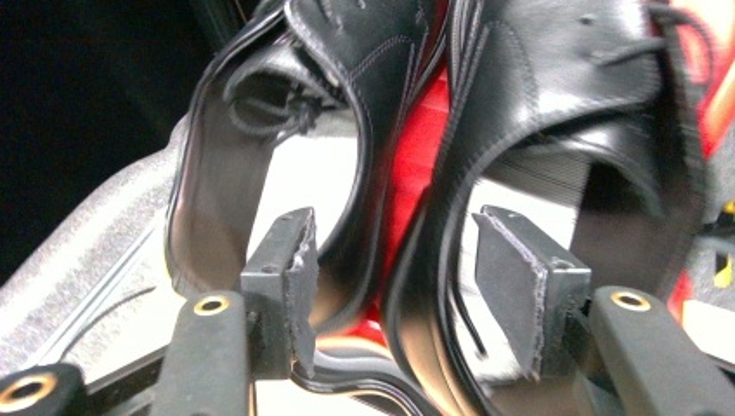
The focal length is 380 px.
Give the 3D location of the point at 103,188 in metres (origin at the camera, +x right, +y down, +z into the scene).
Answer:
(-0.951, -0.071, 1.349)

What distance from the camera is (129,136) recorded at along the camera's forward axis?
130.4 centimetres

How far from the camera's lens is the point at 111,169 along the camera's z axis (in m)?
1.319

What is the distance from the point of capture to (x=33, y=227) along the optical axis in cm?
117.3

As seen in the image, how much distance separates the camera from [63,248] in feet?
4.035

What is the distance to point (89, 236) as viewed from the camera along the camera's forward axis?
4.107ft

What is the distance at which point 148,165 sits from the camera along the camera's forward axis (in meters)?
1.397

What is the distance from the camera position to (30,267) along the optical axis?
1.192m

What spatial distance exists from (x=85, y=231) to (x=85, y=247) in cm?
6.2

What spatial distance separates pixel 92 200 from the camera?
1.325 m

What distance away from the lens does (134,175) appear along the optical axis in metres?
1.374

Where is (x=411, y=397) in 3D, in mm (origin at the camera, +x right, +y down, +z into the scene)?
(45, 193, 380)

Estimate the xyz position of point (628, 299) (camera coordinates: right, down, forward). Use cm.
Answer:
(4.6, 1.6, 6.6)
